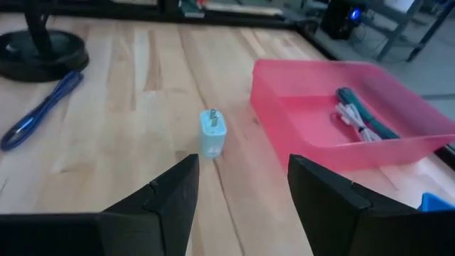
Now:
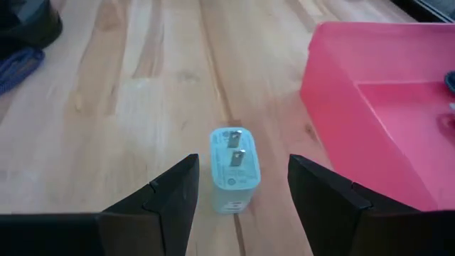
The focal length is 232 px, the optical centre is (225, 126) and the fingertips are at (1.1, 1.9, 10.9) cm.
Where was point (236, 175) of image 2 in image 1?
[215, 129]
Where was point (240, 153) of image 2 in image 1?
[216, 118]
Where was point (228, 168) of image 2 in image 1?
[210, 127]
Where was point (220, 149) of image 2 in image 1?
[205, 119]
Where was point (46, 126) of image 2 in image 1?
[94, 118]
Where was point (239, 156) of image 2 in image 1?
[215, 121]
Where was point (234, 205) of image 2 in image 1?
[214, 150]
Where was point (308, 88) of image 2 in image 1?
[254, 98]
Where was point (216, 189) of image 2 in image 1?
[205, 137]
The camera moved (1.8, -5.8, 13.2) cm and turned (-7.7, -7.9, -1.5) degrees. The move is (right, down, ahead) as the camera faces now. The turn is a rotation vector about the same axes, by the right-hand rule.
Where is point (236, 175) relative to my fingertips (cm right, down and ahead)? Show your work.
Same point in image 1: (215, 129)
Lens distortion: small
With the camera's turn undone = (215, 129) rotated by (7.7, 7.9, 1.5) degrees = (247, 98)
Parallax in y = 98 - 175 = -77 px
Pixels from centre = 98 - 126 = -28 px
Depth = (focal length × move down - pixels from centre × move ahead) / parallax = (232 × (-5.8) - (-28) × 13.2) / (-77) = (-1345.6 - (-369.6)) / (-77) = -976 / (-77) = 12.7 cm
Right of the camera = (x - centre x) × depth / focal length = (236 - 225) × 12.7 / 232 = 0.6 cm
Down from the camera = (y - centre y) × depth / focal length = (175 - 126) × 12.7 / 232 = 2.7 cm
From the fingertips = (right, down, depth) - fingertips = (0.6, 2.7, 12.7) - (1.1, 1.9, 10.9) = (-0.5, 0.8, 1.8) cm
Between the fingers? maybe
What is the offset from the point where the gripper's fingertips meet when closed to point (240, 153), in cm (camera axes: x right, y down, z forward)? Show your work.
Same point in image 1: (216, 118)
Lens distortion: small
With the camera's turn undone = (216, 118) rotated by (7.7, 7.9, 1.5) degrees = (249, 86)
Parallax in y = 86 - 153 = -67 px
Pixels from centre = 86 - 126 = -40 px
Depth = (focal length × move down - pixels from centre × move ahead) / parallax = (232 × (-5.8) - (-40) × 13.2) / (-67) = (-1345.6 - (-528)) / (-67) = -817.6 / (-67) = 12.2 cm
Right of the camera = (x - centre x) × depth / focal length = (240 - 225) × 12.2 / 232 = 0.8 cm
Down from the camera = (y - centre y) × depth / focal length = (153 - 126) × 12.2 / 232 = 1.4 cm
From the fingertips = (right, down, depth) - fingertips = (0.8, 1.4, 12.2) - (1.1, 1.9, 10.9) = (-0.3, -0.5, 1.3) cm
Between the fingers? maybe
